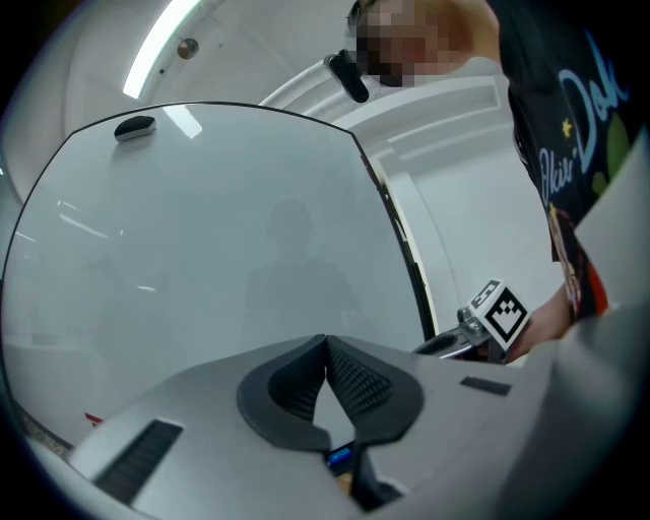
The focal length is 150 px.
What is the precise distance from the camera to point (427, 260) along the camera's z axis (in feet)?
1.924

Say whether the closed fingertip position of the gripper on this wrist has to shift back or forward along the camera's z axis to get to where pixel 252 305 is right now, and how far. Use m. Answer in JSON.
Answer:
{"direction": "forward", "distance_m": 0.093}

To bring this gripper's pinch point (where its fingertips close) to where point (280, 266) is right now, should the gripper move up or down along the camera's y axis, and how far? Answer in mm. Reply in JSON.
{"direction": "up", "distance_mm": 42}

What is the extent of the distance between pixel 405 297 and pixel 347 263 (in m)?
0.176

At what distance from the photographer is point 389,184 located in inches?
28.53

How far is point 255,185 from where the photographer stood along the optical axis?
268 millimetres

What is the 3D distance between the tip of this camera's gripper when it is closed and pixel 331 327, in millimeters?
143

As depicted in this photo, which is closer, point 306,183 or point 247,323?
point 247,323

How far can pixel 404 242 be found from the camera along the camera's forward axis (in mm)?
409

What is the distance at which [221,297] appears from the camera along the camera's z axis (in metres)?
0.188

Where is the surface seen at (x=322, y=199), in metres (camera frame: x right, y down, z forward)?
(-0.003, -0.133, 0.326)

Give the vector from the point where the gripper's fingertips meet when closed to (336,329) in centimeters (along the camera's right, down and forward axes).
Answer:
(1.4, 6.4, 13.3)

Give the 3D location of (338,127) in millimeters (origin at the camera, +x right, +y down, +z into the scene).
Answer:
(61, -537, 507)

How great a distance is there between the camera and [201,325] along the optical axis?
164mm

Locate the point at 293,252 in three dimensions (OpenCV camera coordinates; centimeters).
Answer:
(-5.2, -1.2, 25.6)

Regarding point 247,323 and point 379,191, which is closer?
point 247,323

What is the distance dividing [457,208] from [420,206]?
0.601 ft

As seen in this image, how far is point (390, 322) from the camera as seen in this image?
294mm

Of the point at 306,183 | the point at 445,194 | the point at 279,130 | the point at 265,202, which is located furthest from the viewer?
the point at 445,194

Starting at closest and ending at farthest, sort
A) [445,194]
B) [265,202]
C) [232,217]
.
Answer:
[232,217], [265,202], [445,194]

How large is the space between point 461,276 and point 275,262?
728 millimetres

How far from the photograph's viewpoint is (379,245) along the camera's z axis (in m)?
0.354

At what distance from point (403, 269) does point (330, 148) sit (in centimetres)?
42.1

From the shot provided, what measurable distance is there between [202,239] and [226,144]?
24.7 cm

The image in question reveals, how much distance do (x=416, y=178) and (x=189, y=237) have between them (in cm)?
93.6

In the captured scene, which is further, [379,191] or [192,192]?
[379,191]

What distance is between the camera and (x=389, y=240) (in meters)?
0.379
